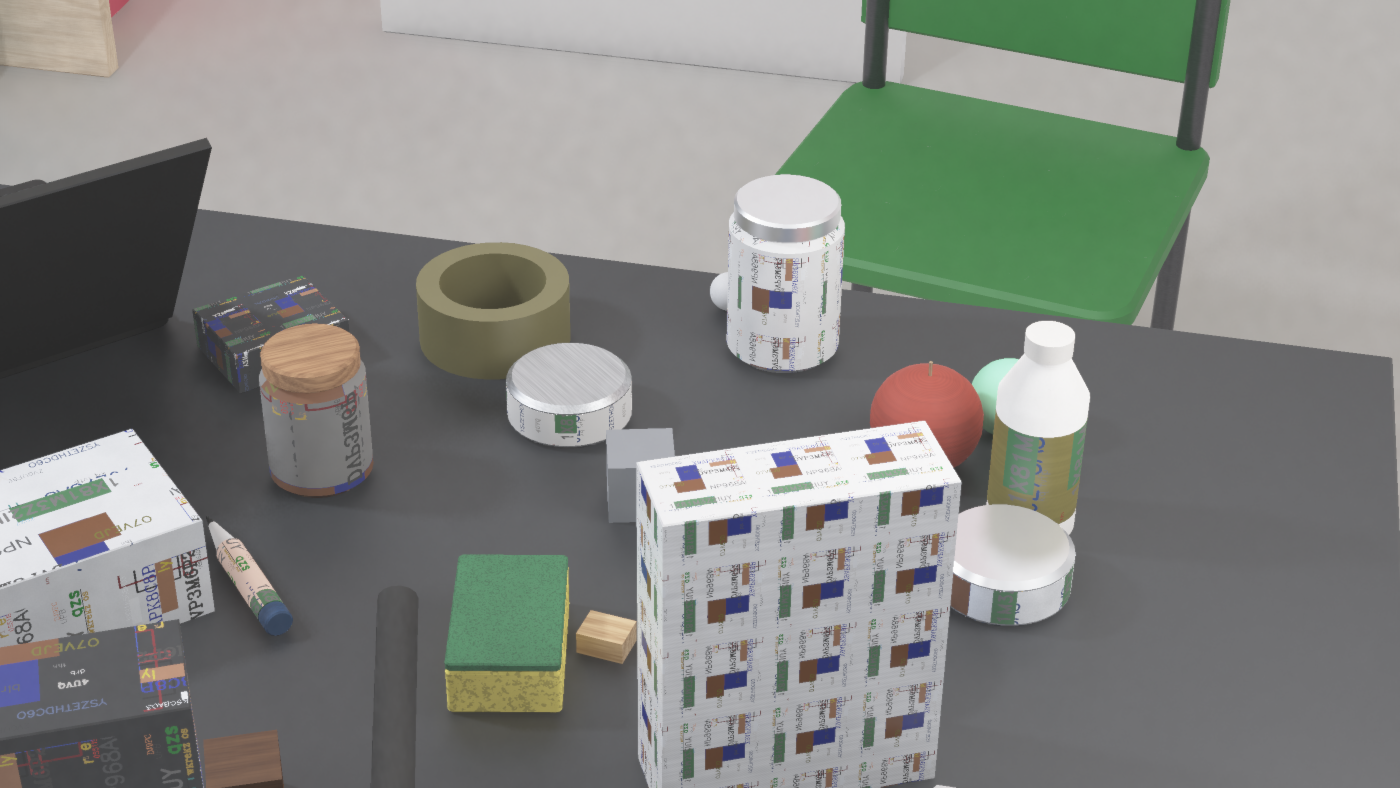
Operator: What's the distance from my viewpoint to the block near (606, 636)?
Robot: I'd estimate 1.37 m.
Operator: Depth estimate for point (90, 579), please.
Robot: The camera is 1.35 m from point (90, 579).
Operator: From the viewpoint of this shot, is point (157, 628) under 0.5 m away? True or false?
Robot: False
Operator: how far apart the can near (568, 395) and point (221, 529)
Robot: About 0.25 m apart.
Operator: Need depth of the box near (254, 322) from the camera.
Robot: Roughly 1.63 m.
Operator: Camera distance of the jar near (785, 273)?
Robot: 1.58 m or so.
